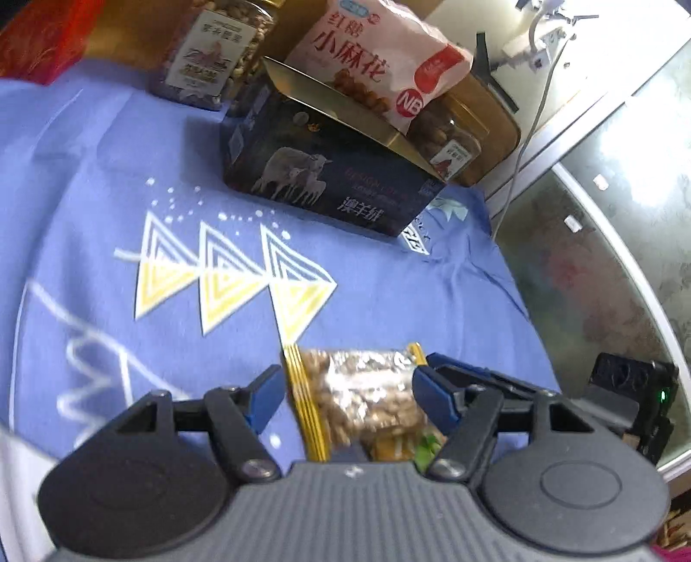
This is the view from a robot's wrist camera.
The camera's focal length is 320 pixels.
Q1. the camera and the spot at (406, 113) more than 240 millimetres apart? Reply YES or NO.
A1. YES

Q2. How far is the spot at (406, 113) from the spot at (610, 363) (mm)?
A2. 379

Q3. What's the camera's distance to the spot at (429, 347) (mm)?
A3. 260

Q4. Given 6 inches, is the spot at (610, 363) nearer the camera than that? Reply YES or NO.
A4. NO

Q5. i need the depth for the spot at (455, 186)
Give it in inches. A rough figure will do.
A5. 25

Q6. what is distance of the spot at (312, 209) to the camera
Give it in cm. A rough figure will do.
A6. 27

